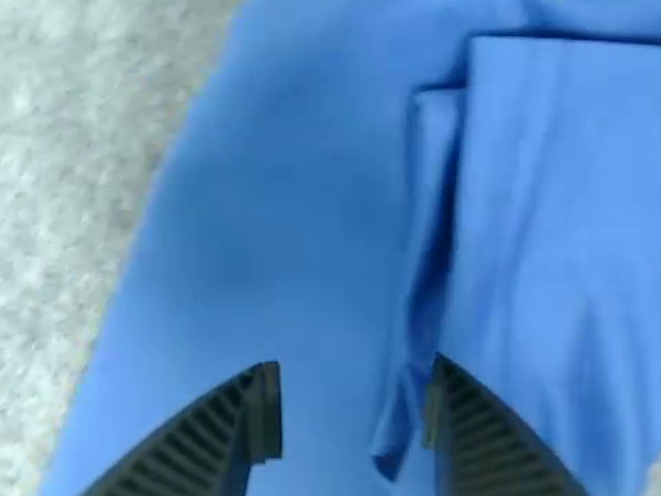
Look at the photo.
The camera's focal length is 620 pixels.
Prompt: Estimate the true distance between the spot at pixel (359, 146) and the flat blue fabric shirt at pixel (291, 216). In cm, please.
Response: 2.4cm

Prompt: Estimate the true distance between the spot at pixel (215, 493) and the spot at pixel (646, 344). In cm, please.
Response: 9.1cm

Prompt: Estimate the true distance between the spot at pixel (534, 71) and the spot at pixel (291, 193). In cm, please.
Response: 5.8cm

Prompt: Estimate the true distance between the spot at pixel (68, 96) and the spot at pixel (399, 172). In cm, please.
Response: 9.1cm

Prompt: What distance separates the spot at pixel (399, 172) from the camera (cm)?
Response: 13.7cm

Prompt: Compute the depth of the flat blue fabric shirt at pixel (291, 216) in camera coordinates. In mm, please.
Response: 148mm

